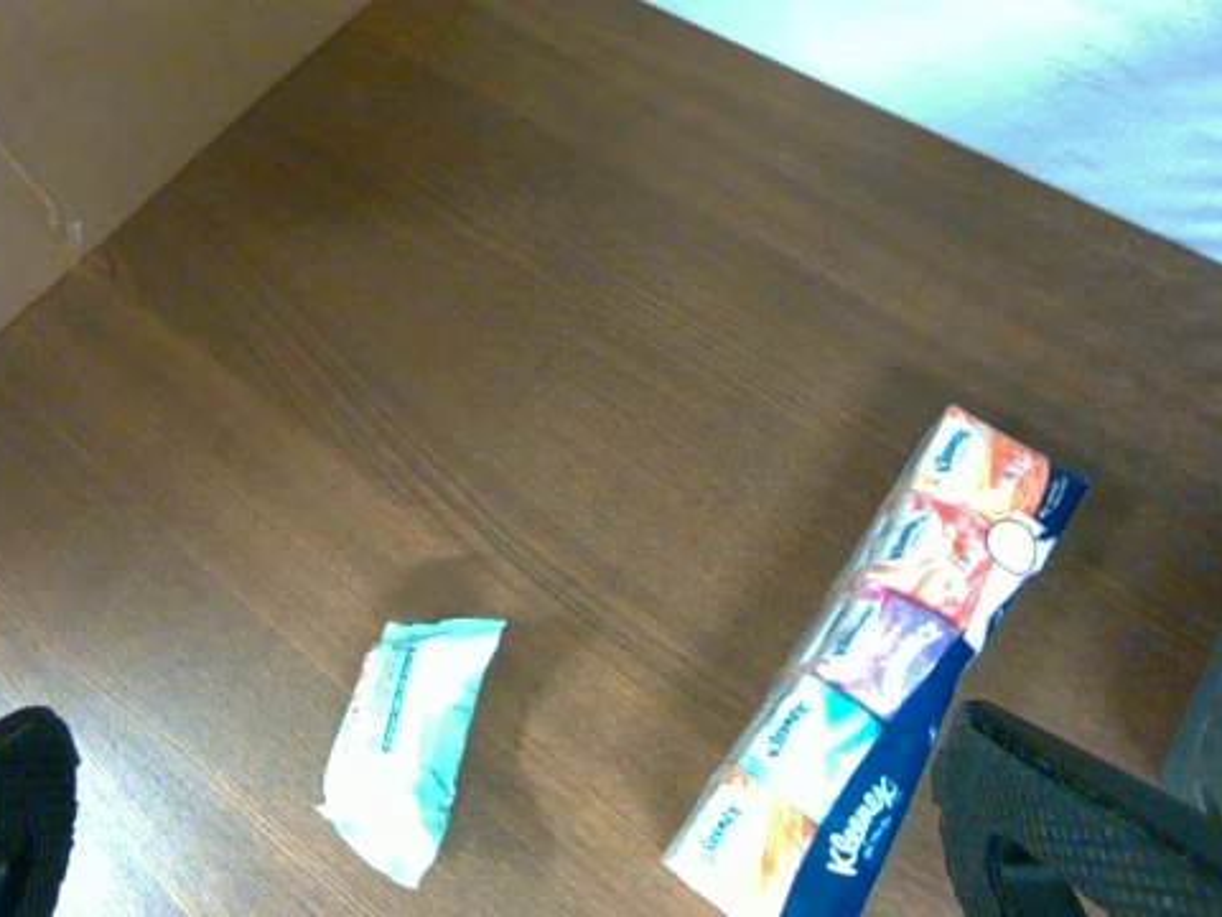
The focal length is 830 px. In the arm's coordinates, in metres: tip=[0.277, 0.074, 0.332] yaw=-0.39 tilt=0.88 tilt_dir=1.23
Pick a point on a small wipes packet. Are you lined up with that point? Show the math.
Small wipes packet: pixel (400, 737)
Spot straight below the gripper: (575, 817)
Offset right in the image: about -0.081 m
Offset up in the image: about 0.033 m
Image right, in the arm's axes = (cos(yaw), sin(yaw)) = (cos(-0.39), sin(-0.39)) = (0.925, -0.380)
Image up, in the arm's axes = (-sin(yaw), cos(yaw)) = (0.380, 0.925)
Move = offset right * image right + offset up * image up = -0.081 * (0.925, -0.380) + 0.033 * (0.380, 0.925) = (-0.062, 0.061) m
Target = tip + move = (0.277, 0.074) + (-0.062, 0.061) = (0.215, 0.135) m
Distance to move = sqrt((-0.062)^2 + 0.061^2) = 0.087 m
Lined up (within 0.02 m)? 0.087 >= 0.02, so no
